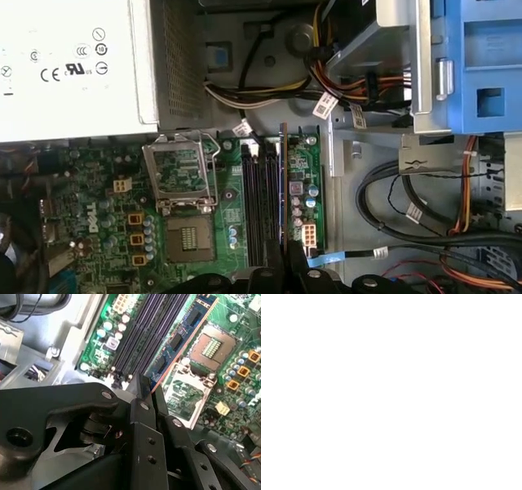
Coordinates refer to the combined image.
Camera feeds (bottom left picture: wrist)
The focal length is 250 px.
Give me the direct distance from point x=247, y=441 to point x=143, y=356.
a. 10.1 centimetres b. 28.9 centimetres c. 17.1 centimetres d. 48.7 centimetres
c
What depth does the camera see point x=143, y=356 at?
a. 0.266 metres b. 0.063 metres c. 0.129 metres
a
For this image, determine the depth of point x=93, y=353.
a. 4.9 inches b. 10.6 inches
b
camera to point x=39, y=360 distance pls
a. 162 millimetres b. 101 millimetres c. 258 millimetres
c
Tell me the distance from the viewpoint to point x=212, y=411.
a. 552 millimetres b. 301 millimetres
b
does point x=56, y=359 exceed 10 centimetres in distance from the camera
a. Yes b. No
a
